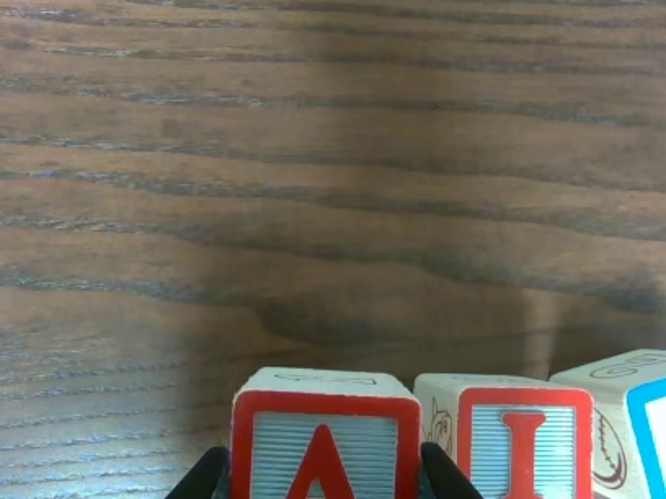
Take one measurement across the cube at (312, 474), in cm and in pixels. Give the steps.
True size ~ 2.9 cm
Endpoints: (230, 471), (416, 479)
Size in pixels = sqrt((416 - 230)**2 + (479 - 471)**2) = 186 px
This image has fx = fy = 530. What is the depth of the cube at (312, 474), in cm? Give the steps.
Distance = focal length * true size / size in pixels = 530 * 2.9 / 186 = 8.3 cm
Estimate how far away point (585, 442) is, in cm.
10.8
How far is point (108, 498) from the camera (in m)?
0.125
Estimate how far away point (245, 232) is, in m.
0.134
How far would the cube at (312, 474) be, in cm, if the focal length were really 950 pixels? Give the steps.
Distance = focal length * true size / size in pixels = 950 * 2.9 / 186 = 14.8 cm
